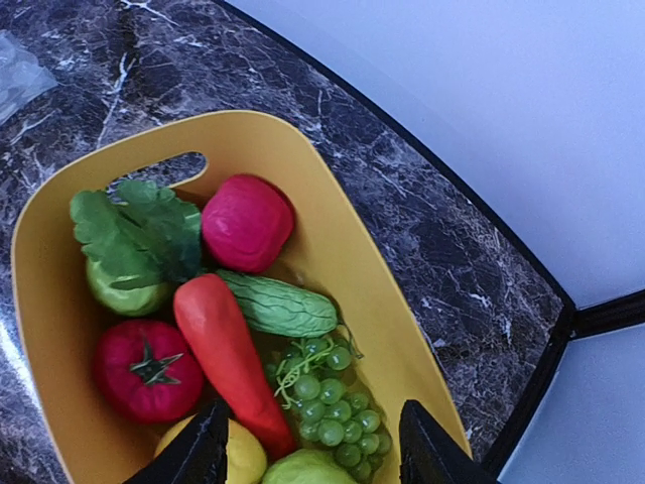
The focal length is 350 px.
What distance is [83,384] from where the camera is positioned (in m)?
0.175

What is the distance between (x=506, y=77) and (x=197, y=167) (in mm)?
327

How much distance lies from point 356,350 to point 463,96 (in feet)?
0.947

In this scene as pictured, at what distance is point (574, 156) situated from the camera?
0.279 m

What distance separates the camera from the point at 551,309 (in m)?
0.353

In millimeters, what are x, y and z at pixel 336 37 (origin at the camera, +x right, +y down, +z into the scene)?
(29, -265, 393)

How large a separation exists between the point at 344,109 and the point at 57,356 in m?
0.378

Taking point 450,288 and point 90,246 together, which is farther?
point 450,288

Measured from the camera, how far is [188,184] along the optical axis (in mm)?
257

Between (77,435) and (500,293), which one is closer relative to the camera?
(77,435)

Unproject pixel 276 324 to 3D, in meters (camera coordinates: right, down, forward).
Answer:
(-0.027, 0.060, 0.248)

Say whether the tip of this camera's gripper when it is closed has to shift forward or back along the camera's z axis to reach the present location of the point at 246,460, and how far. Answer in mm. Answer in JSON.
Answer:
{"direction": "forward", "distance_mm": 94}

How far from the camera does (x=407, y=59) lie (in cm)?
35.1

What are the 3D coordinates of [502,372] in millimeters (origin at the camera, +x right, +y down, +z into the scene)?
(201, 138, 312)

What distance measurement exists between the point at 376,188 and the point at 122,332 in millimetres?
277

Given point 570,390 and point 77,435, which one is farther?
point 570,390

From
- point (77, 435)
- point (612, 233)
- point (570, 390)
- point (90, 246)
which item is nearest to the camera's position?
point (77, 435)

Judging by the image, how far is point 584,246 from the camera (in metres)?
0.329

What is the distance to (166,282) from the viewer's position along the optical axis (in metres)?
0.222

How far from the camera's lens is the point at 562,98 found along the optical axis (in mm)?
252

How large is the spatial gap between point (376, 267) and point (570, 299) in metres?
0.369

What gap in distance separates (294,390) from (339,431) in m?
0.043

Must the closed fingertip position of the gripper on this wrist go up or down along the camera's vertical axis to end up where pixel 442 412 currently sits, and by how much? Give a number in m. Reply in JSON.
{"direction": "down", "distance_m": 0.050}

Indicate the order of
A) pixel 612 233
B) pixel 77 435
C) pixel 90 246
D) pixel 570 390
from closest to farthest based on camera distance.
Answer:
pixel 77 435 < pixel 90 246 < pixel 612 233 < pixel 570 390

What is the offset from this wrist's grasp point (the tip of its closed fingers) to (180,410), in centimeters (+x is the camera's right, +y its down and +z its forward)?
(-8.8, 5.9, 10.5)

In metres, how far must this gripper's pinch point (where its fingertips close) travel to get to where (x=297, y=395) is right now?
0.143

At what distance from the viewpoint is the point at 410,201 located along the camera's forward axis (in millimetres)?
363
